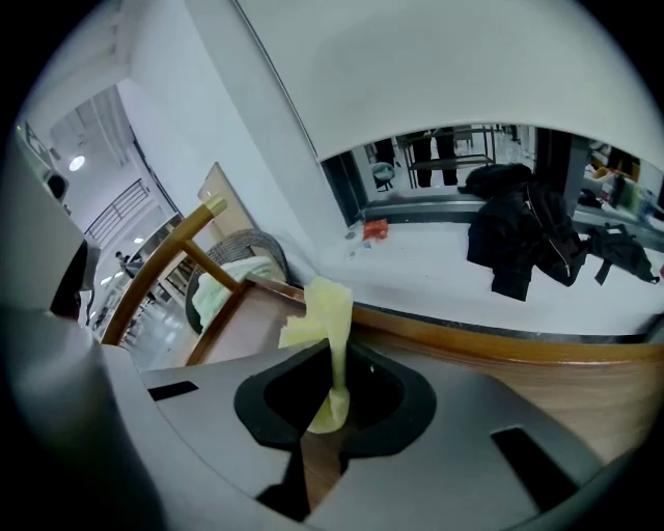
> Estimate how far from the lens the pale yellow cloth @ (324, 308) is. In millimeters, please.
118 mm
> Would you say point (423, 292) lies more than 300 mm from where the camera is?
yep
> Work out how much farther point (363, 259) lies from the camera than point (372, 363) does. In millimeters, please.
531 mm
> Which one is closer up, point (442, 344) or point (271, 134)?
point (442, 344)
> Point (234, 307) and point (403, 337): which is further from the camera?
point (234, 307)
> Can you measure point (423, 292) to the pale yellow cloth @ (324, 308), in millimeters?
401 mm
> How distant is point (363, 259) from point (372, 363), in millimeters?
541 mm
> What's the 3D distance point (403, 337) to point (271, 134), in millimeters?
625 mm
